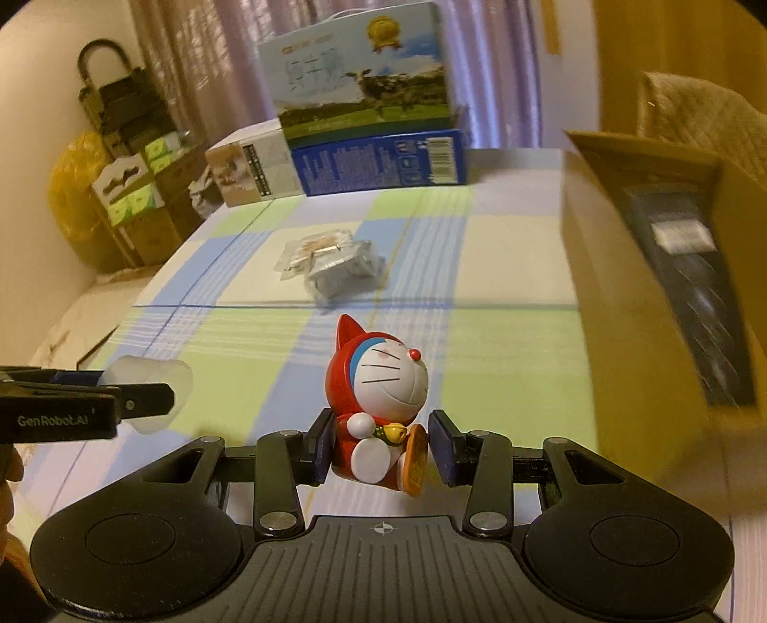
<question>I want to know how far the barcode seen at (440, 148) is from the camera.</question>
<answer>47.4 cm</answer>
<question>I want to know how far the figurine seen at (377, 381) is from the camera.</question>
<answer>12.6 cm</answer>
<question>I want to know how far the cardboard box seen at (251, 165) is from the camera.</question>
<answer>57.4 cm</answer>
<question>Edge to edge, how wide is the figurine seen at (377, 381)?</question>
<answer>3.5 cm</answer>
